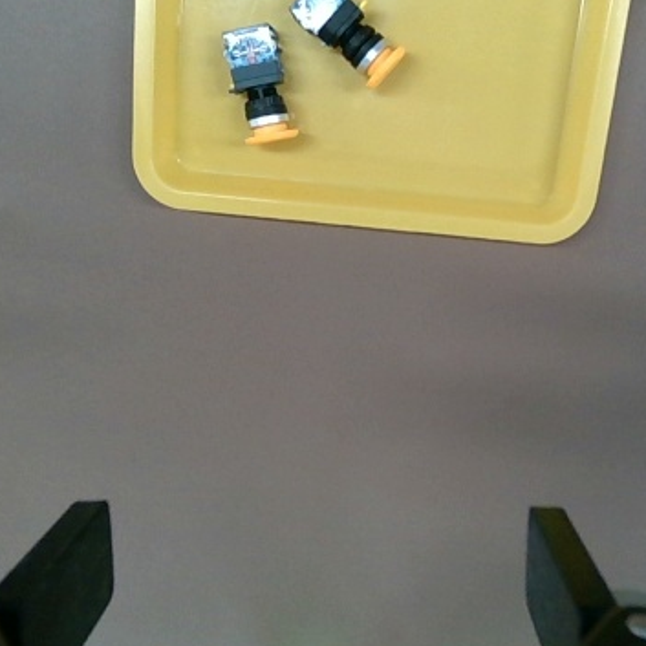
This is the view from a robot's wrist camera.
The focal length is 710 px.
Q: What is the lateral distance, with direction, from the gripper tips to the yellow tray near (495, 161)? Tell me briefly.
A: It's 10.6 cm right.
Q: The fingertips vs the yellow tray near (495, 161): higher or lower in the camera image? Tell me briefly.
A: In the camera image, the fingertips appear lower than the yellow tray near (495, 161).
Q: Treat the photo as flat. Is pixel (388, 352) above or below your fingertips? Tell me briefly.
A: In the photo, pixel (388, 352) is above the fingertips.
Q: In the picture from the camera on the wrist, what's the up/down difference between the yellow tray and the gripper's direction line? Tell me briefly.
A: The yellow tray is 9.3 cm up.
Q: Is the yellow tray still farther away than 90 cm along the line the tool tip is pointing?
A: no
